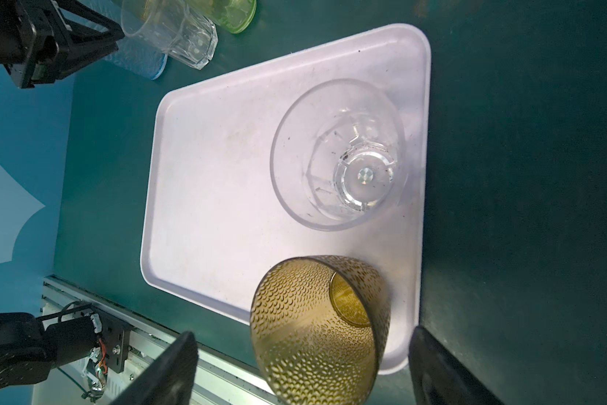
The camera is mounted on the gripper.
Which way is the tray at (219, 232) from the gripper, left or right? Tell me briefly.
Looks like left.

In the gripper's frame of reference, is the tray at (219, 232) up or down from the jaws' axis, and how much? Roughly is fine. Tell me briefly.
It's 0.08 m down.

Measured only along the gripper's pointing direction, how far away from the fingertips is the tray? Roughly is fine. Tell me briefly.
Approx. 0.20 m.

